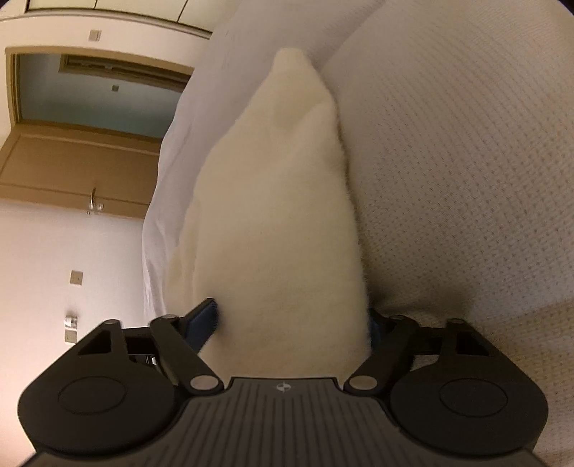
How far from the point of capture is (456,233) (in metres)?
0.079

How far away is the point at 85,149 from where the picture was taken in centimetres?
152.6

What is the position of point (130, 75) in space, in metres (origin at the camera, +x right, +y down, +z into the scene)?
(-1.728, -1.820, 2.115)

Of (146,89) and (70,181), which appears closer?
(70,181)

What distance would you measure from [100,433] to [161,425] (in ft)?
0.047

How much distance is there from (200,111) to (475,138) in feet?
1.580

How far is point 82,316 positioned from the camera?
128.4 centimetres

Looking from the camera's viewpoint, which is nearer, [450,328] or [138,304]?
[450,328]

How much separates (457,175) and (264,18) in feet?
1.085

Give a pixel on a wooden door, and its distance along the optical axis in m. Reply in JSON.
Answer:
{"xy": [79, 164], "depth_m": 1.461}

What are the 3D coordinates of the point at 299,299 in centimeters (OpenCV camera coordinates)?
(0.4, 2.5, 11.7)

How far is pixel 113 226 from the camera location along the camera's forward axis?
5.519ft

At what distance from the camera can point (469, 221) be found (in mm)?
74

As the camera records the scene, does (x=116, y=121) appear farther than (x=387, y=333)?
Yes

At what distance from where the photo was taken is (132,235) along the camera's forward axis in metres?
1.757

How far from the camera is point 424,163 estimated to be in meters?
0.088

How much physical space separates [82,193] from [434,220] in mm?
2033

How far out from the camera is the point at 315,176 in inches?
5.00
